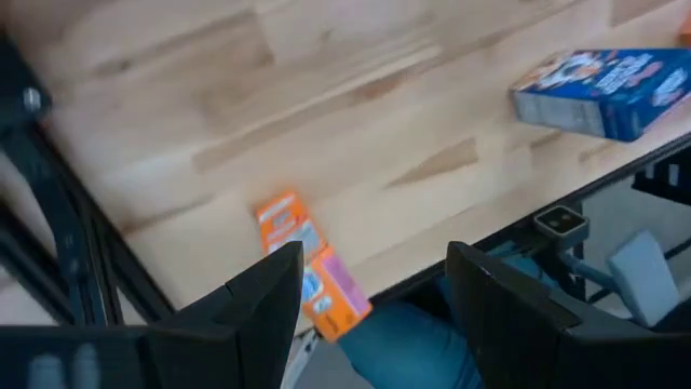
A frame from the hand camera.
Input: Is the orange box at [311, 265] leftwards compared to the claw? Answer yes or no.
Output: Yes.
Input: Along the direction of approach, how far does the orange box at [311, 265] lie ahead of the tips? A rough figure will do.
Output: ~11 centimeters.
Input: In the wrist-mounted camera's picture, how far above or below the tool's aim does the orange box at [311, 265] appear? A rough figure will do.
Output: 7 centimeters down.
